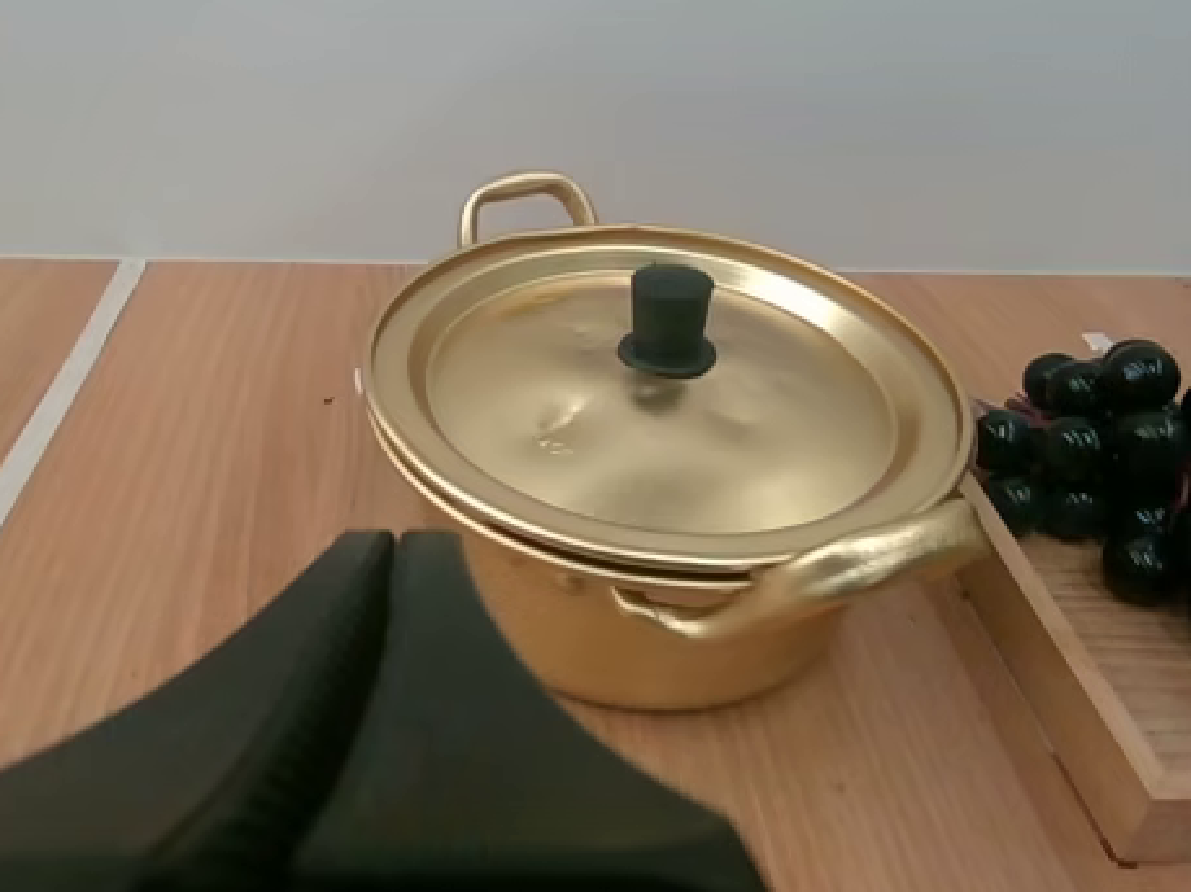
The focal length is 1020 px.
I'd like to know the width of the knob near 670,320. (Unit: centimetres)

2.1 centimetres.

So how long's the knob near 670,320?
Options: 3.1 centimetres | 1.5 centimetres

3.1 centimetres

Quick one: depth of the lid near 533,400?
Options: 13.7 centimetres | 27.7 centimetres

27.7 centimetres

